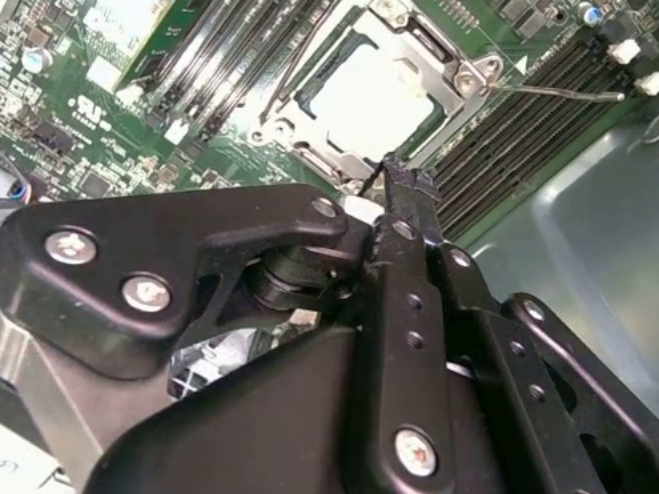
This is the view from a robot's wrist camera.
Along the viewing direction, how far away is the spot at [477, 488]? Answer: 0.070 metres or so.
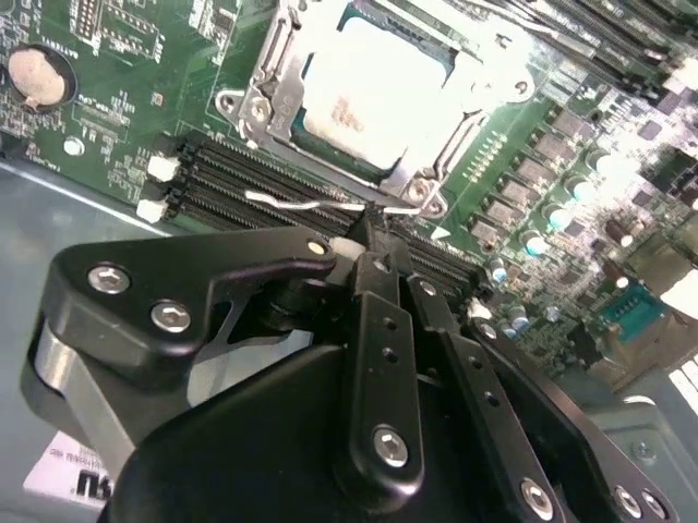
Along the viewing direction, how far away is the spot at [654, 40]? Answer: 0.143 metres or so.
